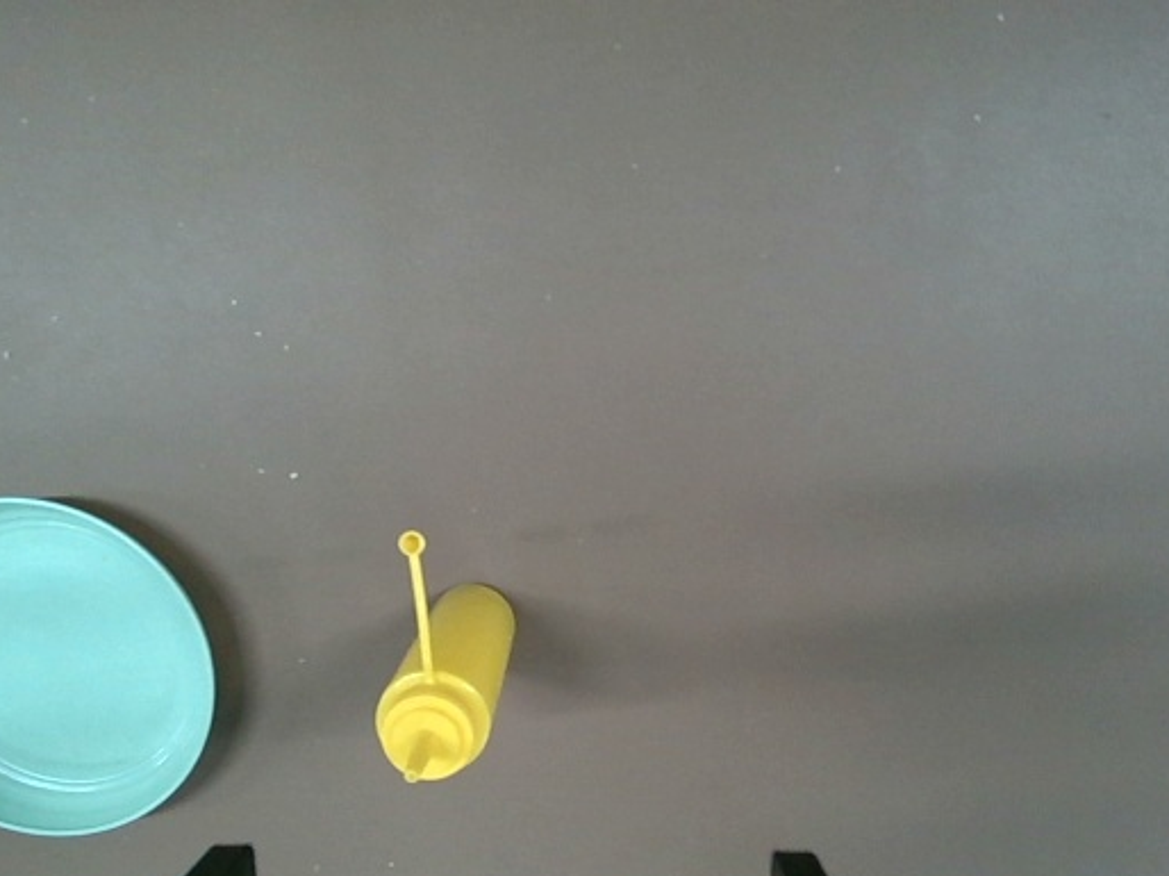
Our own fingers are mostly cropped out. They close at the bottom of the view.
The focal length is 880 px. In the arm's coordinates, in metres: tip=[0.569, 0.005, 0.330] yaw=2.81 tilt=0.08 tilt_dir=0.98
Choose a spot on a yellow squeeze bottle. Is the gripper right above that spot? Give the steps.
Yellow squeeze bottle: pixel (444, 690)
Going straight down, the gripper lands at: (567, 542)
Error right in the image ≈ -0.047 m
Error up in the image ≈ -0.034 m
Image right, in the arm's axes = (cos(yaw), sin(yaw)) = (cos(2.81), sin(2.81)) = (-0.946, 0.326)
Image up, in the arm's axes = (-sin(yaw), cos(yaw)) = (-0.326, -0.946)
Move = error right × image right + error up × image up = -0.047 × (-0.946, 0.326) + (-0.034) × (-0.326, -0.946) = (0.056, 0.017) m
New position = tip + move = (0.569, 0.005) + (0.056, 0.017) = (0.625, 0.022) m
Distance to move = √(0.056² + 0.017²) = 0.059 m
Lined up (within 0.02 m)? 0.059 ≥ 0.02, so no
